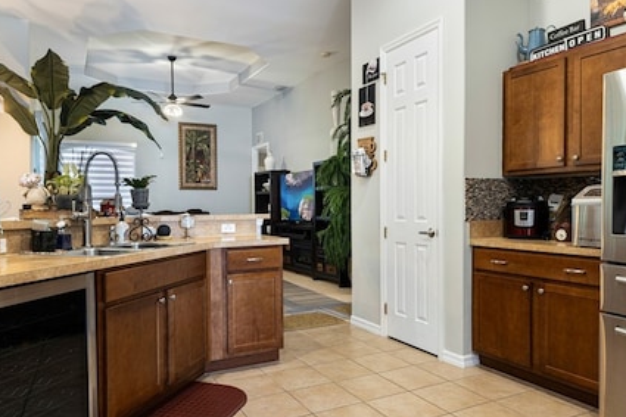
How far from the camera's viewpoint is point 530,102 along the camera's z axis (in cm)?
325

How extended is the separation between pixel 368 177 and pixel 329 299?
200 centimetres

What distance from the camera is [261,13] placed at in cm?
522

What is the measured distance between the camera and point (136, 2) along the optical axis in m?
4.88

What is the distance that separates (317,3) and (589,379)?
430 cm

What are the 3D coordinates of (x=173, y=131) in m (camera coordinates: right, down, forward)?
(-2.82, -1.54, 9.06)

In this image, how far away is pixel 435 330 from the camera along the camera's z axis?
3473 millimetres

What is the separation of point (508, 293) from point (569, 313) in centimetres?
41

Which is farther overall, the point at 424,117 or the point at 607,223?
the point at 424,117

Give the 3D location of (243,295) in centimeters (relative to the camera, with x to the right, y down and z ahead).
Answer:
(-49, 62, 319)

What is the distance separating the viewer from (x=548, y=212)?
10.9 feet

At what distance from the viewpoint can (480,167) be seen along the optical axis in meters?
3.34

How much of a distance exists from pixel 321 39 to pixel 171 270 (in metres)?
4.39

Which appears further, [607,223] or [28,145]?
[28,145]

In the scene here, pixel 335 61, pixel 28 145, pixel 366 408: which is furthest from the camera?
pixel 335 61

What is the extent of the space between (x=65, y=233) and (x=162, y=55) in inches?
196

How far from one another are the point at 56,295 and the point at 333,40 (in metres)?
5.15

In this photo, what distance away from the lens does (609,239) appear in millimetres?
2270

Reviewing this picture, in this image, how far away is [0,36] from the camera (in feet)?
16.7

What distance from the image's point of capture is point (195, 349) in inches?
114

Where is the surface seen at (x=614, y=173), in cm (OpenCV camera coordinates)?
(144, -17, 224)

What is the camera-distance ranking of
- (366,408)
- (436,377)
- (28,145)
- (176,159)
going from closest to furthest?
(366,408) < (436,377) < (28,145) < (176,159)

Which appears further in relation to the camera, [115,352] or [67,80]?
[67,80]
